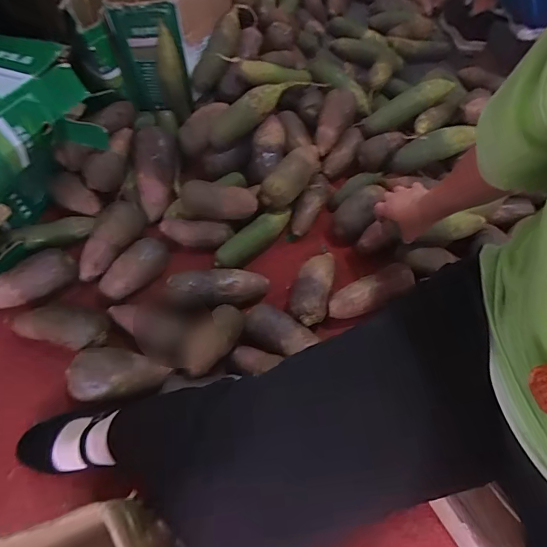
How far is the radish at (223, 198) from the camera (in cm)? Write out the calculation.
Opposite edges: (178, 196), (258, 207)
True size ≈ 15.2 cm
Apparent size = √((258 - 178)² + (207 - 196)²) = 81 px
Focal length ≈ 380 px
Depth = focal length × true size / apparent size = 380 × 15.2 / 81 = 71.3 cm
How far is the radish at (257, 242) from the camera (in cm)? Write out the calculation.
Opposite edges: (216, 266), (290, 209)
True size ≈ 18.5 cm
Apparent size = √((290 - 216)² + (266 - 209)²) = 93 px
Depth = focal length × true size / apparent size = 380 × 18.5 / 93 = 75.6 cm
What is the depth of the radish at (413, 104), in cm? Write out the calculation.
Opposite edges: (363, 135), (448, 80)
True size ≈ 21.8 cm
Apparent size = √((448 - 363)² + (135 - 80)²) = 101 px
Depth = focal length × true size / apparent size = 380 × 21.8 / 101 = 82.0 cm
